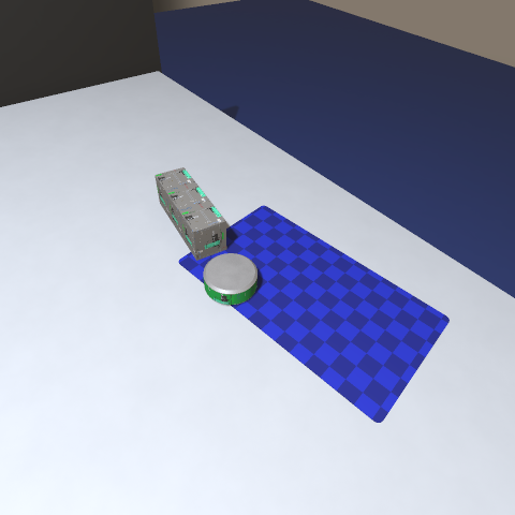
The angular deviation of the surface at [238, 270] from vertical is 90°.
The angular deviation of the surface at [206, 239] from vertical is 0°.
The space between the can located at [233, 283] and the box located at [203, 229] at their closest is 0.033 metres.
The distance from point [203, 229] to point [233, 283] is 0.105 metres.
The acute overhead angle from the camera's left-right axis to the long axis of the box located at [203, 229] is 60°.
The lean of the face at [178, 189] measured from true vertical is 90°.
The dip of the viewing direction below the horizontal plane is 46°.
